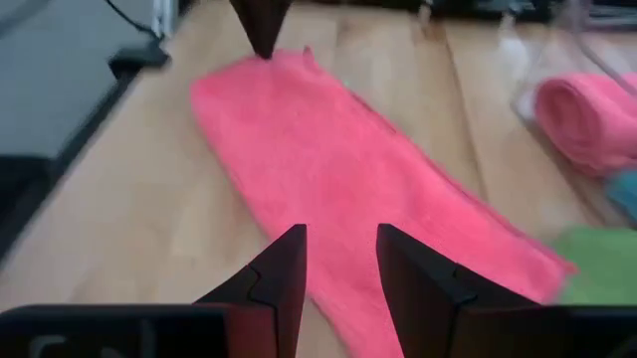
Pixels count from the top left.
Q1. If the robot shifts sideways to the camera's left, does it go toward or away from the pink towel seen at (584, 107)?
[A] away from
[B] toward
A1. [A]

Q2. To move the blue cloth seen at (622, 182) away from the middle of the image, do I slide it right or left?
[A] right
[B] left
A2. [A]

